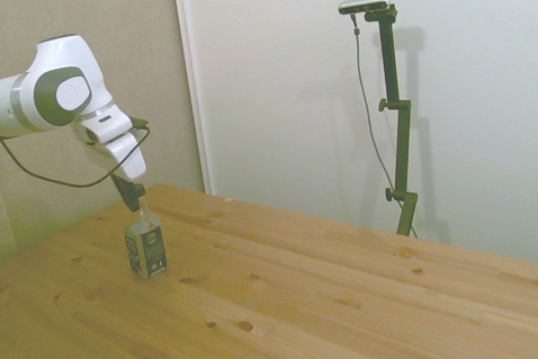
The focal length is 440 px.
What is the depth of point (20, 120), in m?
0.66
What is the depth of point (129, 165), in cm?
73.4
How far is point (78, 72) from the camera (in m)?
0.69
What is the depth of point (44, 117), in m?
0.64
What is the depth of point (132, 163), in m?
0.73
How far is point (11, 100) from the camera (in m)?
0.65
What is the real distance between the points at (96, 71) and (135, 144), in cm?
14.1
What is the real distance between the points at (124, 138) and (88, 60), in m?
0.14
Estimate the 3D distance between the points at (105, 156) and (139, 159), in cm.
8.6
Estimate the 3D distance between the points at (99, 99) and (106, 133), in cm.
6.9
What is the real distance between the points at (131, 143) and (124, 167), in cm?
4.1
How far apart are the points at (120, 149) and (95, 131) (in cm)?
5.1
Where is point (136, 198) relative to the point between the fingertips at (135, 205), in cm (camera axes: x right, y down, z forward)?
0.5, -1.5, -1.3
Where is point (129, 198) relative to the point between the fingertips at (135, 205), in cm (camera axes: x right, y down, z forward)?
-0.6, -1.7, -2.3
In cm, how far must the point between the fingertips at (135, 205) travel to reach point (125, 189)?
5.2
